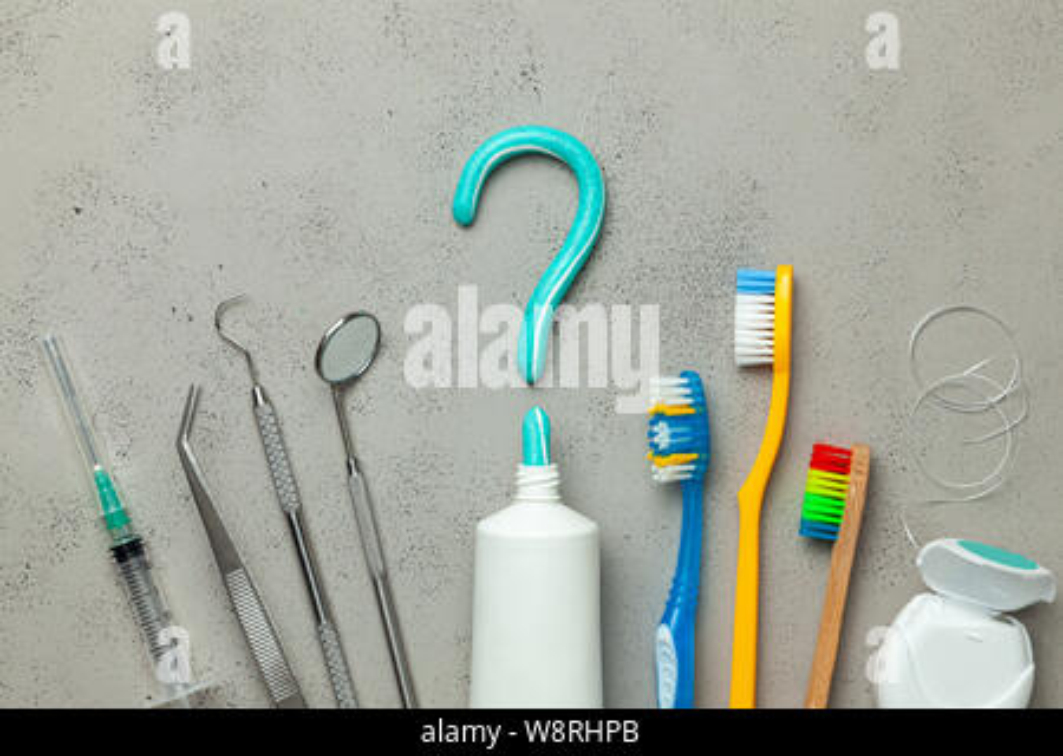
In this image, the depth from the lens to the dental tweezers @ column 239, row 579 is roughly 52.9 cm.
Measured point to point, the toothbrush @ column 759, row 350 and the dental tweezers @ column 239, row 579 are 17.8 cm apart.
